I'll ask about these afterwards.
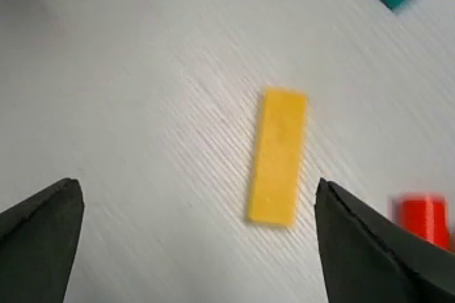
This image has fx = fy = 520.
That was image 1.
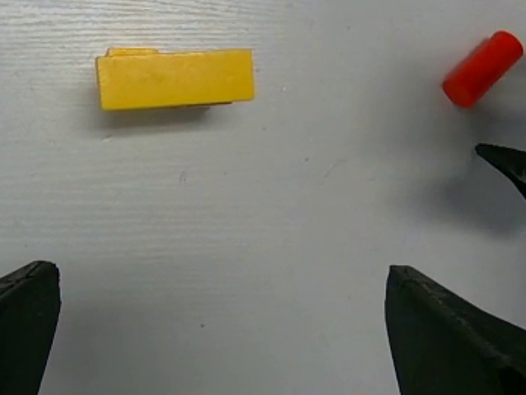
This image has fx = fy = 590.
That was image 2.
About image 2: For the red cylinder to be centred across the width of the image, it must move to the left.
